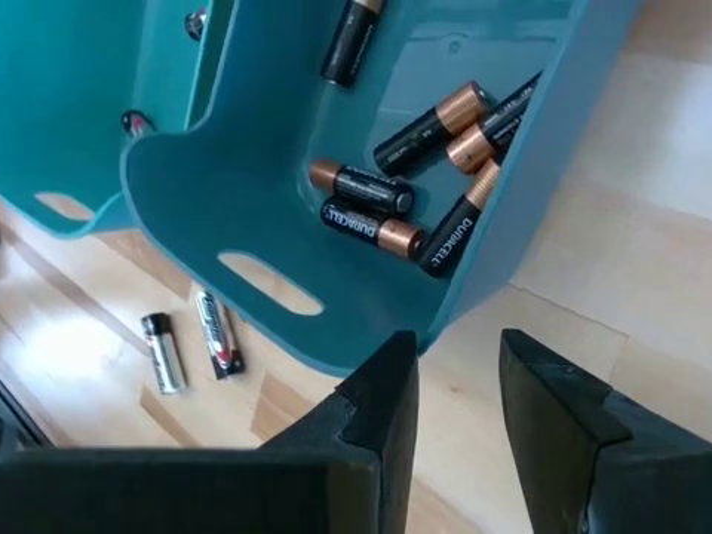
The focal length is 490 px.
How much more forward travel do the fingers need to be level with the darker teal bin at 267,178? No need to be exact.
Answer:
The darker teal bin at 267,178 is 5 inches ahead.
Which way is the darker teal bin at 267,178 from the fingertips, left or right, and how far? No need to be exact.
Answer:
Approximately 3 inches to the left.
